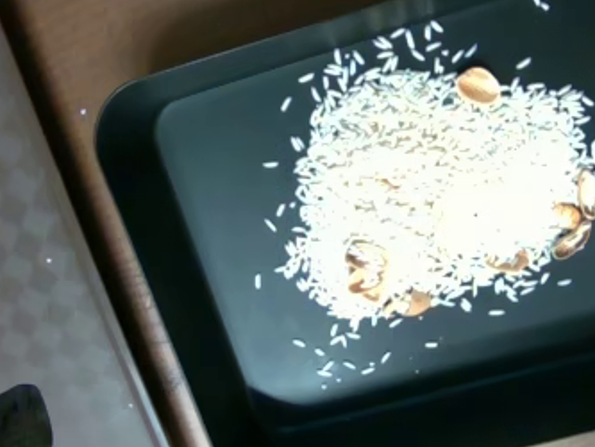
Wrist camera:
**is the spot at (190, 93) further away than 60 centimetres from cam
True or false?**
false

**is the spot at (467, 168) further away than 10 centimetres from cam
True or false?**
true

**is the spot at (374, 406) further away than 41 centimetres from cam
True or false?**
false

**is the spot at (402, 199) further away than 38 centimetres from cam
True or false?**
false

